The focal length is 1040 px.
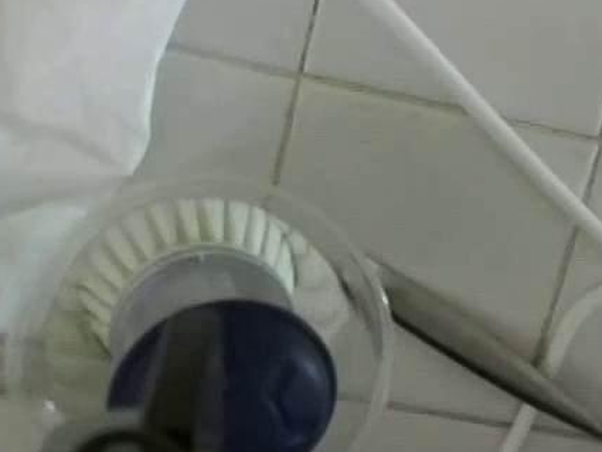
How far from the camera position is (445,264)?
37.3 centimetres

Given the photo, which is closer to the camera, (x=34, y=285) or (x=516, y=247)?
(x=34, y=285)

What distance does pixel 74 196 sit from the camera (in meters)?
0.329

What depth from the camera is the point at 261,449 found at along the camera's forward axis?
0.249 m

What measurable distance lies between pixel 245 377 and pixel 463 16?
16.4 centimetres

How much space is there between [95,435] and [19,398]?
0.231 m

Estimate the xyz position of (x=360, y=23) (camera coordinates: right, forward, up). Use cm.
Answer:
(2.0, 34.9, 6.8)

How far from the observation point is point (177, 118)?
348mm

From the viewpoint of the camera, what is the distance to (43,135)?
32.6 centimetres

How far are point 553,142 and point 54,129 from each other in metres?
0.171

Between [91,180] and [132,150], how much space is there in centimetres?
1.6

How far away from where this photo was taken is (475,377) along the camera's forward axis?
38.5 cm

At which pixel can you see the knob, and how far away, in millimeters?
[282, 394], 250 millimeters

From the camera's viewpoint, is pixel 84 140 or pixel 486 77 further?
pixel 486 77

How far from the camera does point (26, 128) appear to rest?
12.82 inches

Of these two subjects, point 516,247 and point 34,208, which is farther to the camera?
point 516,247

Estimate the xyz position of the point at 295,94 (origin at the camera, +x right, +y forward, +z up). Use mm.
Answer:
(-2, 351, 45)

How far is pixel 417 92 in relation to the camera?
35.7 cm
